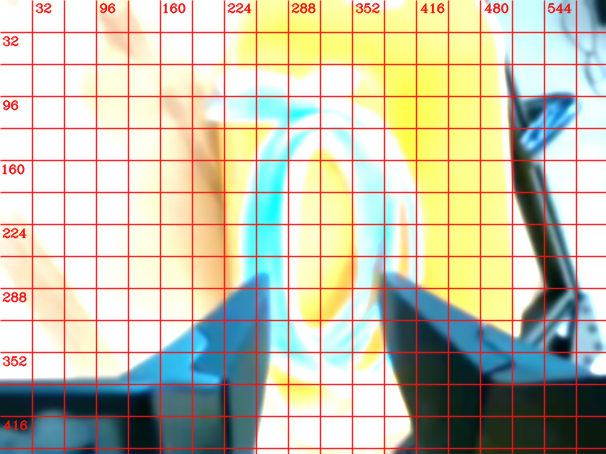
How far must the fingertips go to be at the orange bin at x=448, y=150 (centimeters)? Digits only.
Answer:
16
